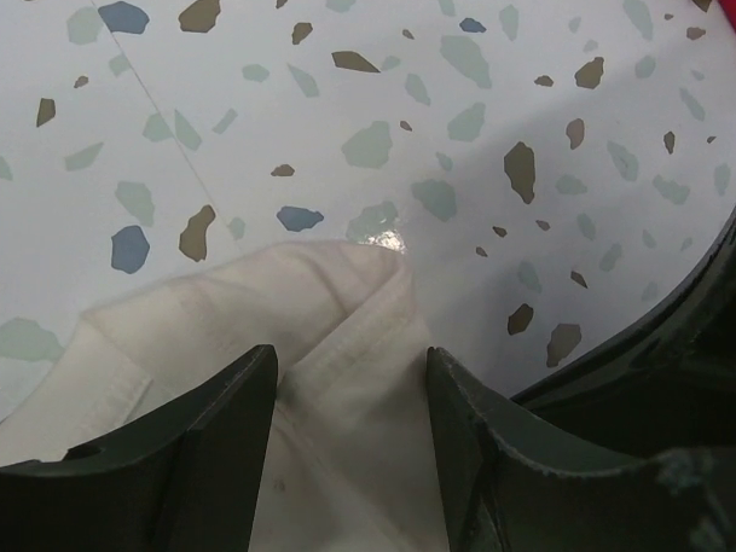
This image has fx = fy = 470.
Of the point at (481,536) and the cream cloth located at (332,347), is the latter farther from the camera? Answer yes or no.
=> Yes
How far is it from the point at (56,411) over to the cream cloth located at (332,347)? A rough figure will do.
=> Approximately 9 cm
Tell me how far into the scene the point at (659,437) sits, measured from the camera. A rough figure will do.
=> Approximately 11 cm
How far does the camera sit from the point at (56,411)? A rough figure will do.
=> Approximately 15 cm
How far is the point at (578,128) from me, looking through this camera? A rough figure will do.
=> Approximately 20 cm
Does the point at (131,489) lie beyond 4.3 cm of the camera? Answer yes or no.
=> Yes
